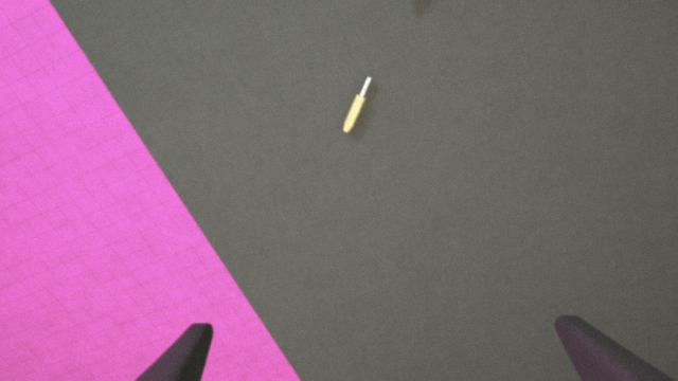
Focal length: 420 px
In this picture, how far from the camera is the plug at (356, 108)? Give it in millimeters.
373 millimeters.
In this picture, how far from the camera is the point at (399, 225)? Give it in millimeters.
437 millimeters.
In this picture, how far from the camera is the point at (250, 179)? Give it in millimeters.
409 millimeters.
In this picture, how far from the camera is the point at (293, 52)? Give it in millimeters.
359 millimeters.
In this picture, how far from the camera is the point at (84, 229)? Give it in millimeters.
1295 millimeters.
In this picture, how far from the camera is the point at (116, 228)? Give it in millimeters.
1298 millimeters.
